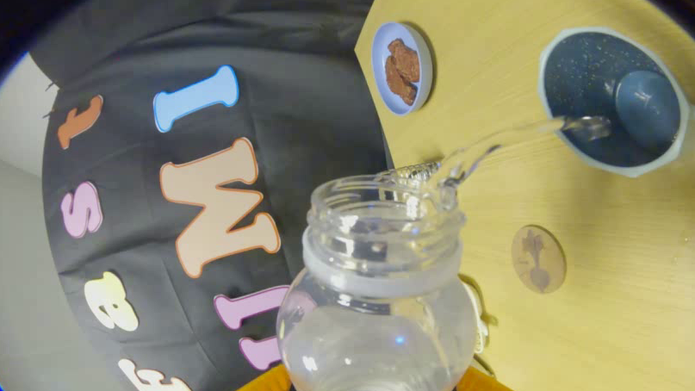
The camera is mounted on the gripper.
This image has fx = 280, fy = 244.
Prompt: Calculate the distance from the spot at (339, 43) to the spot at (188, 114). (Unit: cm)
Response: They're about 50.5 cm apart.

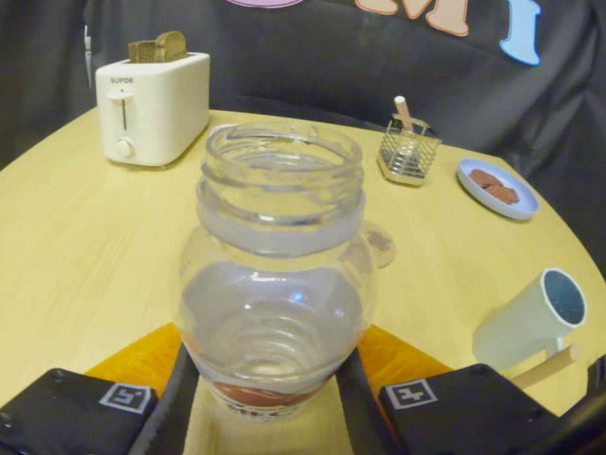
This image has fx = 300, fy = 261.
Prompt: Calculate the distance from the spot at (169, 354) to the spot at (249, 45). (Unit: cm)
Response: They're about 73.2 cm apart.

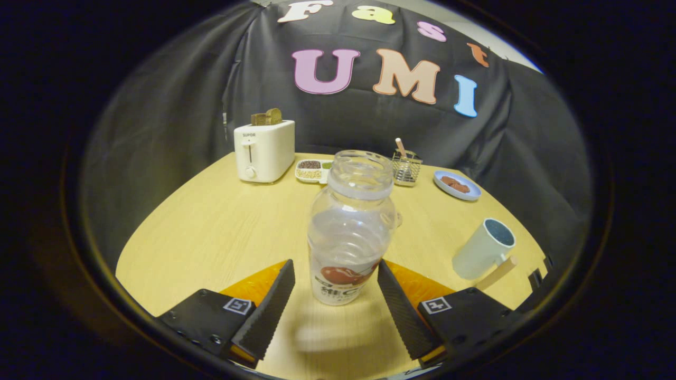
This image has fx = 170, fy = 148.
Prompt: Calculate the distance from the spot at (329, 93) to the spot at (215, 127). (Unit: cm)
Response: They're about 54.0 cm apart.

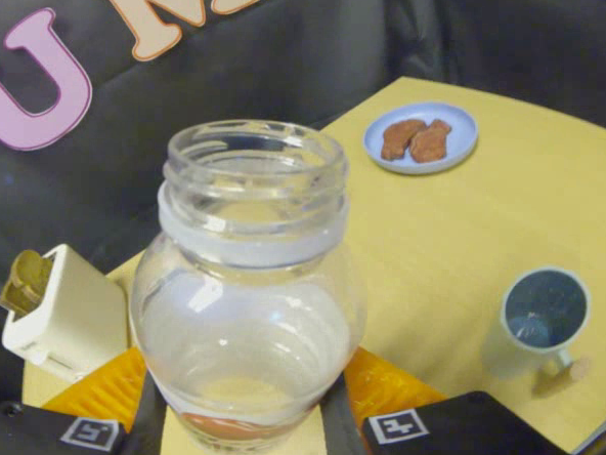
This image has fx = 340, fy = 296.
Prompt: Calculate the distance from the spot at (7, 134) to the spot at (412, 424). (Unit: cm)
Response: They're about 76.7 cm apart.

